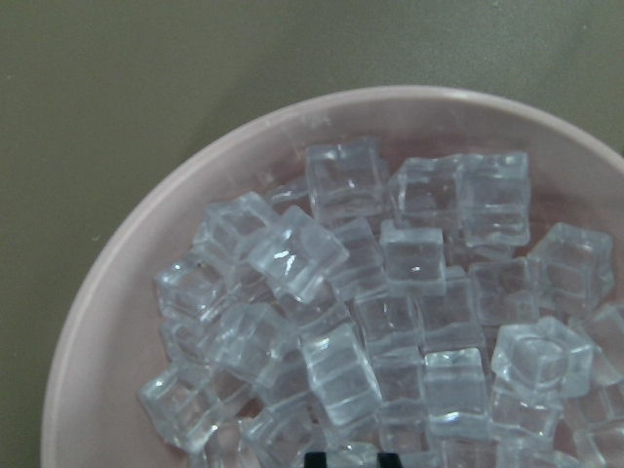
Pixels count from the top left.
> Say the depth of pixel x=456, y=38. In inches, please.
8.8 inches
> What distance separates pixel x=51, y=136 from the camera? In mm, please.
217 millimetres
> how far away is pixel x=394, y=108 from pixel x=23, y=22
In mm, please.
197 millimetres
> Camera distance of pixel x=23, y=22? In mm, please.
216 millimetres
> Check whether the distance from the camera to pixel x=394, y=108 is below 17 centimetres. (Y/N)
Y
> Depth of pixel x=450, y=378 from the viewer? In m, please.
0.165 metres
